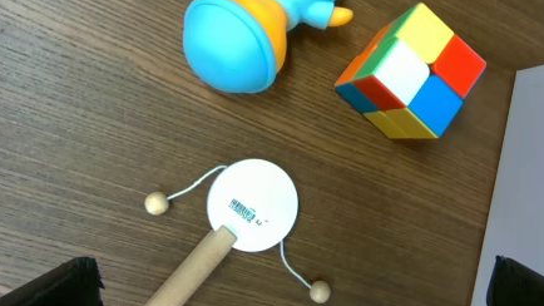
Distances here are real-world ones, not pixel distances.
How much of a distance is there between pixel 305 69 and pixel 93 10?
11.9 cm

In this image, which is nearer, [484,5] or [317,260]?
[317,260]

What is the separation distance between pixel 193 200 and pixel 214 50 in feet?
0.277

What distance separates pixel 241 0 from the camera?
18.6cm

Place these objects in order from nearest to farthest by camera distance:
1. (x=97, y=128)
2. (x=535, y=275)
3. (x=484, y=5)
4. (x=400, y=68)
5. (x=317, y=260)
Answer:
(x=535, y=275), (x=400, y=68), (x=97, y=128), (x=317, y=260), (x=484, y=5)

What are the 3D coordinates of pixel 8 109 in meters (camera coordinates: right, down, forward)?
(-0.131, -0.022, 0.208)

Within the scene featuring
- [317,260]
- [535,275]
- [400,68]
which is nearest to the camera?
[535,275]

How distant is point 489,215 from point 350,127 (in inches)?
4.47

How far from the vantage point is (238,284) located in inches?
9.12

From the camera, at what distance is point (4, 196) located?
20.8 centimetres

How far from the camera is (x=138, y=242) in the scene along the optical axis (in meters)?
0.221

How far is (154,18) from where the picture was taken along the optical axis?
0.222 meters

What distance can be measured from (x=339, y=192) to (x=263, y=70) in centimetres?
9.1

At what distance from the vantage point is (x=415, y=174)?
0.254 m

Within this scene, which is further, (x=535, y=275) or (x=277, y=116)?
(x=277, y=116)

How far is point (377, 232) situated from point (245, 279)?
8.4cm

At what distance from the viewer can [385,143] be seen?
0.820 feet

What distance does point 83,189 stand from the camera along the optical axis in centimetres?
21.5

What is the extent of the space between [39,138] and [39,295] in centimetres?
15.6

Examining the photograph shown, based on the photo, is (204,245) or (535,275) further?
(204,245)

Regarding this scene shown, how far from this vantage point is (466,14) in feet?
0.860

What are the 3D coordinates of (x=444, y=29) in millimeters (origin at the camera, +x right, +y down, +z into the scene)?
(89, -64, 202)

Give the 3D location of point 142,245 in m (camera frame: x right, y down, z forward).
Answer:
(-0.068, 0.048, 0.221)
